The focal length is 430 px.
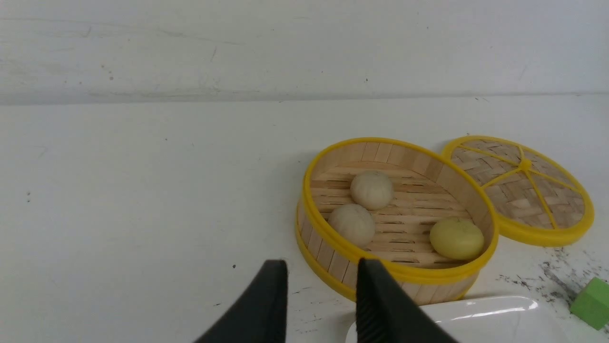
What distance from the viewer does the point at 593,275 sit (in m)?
0.537

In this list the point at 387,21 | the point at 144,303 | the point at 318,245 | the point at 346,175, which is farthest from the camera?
the point at 387,21

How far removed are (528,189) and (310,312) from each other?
0.371m

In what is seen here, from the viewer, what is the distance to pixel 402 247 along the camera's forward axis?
48.1 cm

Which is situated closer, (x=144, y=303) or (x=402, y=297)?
(x=402, y=297)

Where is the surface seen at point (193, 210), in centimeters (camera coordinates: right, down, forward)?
(-13.5, 4.0, 51.1)

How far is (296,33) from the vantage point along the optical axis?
2.261ft

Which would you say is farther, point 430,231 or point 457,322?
point 430,231

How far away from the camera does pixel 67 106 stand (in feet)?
2.067

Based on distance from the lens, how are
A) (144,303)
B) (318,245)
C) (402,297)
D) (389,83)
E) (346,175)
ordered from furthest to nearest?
(389,83)
(346,175)
(318,245)
(144,303)
(402,297)

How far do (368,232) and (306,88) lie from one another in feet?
1.244

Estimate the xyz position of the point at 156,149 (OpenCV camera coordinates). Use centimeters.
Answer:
(-20.5, -3.8, 58.7)

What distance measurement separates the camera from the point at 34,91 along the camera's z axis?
2.078 ft

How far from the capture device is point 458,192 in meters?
0.556

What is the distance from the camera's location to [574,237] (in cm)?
56.7

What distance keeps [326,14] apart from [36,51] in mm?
422

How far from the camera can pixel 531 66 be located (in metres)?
0.882

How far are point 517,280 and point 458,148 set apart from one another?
23.6 centimetres

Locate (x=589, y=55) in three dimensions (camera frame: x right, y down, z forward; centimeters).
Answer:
(59.2, -25.6, 90.4)

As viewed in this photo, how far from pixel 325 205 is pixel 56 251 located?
28.8 cm

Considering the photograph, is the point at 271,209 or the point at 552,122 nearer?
the point at 271,209

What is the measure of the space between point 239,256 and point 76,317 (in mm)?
161

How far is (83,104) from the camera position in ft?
2.106
